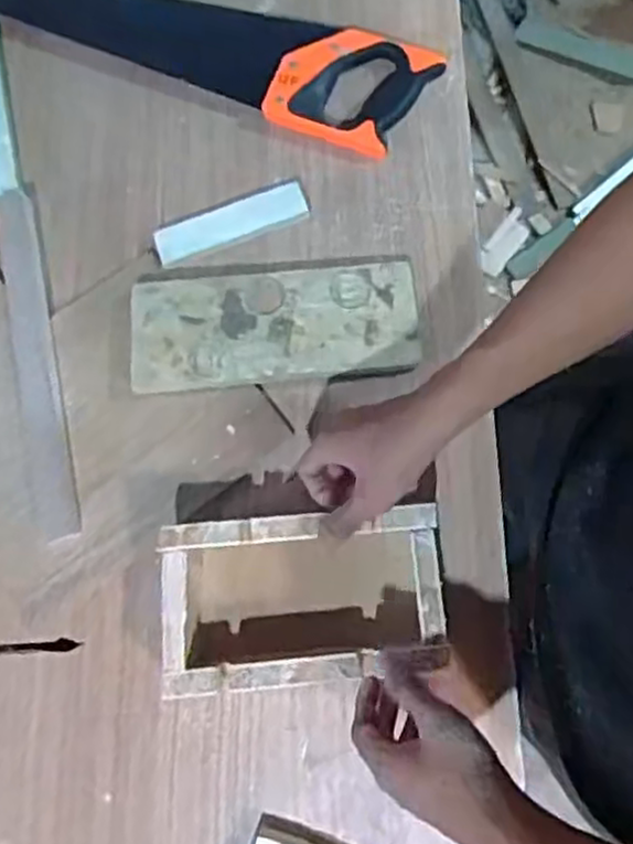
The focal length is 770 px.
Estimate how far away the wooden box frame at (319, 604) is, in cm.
57.9
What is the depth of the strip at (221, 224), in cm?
68.1
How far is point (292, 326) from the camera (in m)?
0.63
